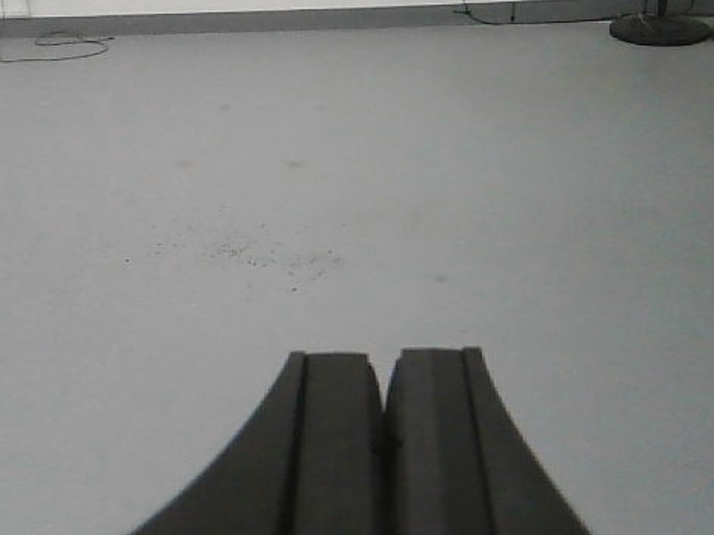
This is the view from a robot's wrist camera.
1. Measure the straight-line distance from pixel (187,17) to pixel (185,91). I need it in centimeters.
approx. 74 cm
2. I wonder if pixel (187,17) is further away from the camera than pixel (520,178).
yes
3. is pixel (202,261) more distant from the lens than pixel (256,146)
no
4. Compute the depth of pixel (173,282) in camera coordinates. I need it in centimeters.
approx. 178 cm
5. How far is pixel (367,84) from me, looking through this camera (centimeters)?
approx. 281 cm
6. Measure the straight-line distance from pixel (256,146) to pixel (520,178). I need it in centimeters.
approx. 85 cm
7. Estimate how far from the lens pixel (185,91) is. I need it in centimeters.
approx. 286 cm
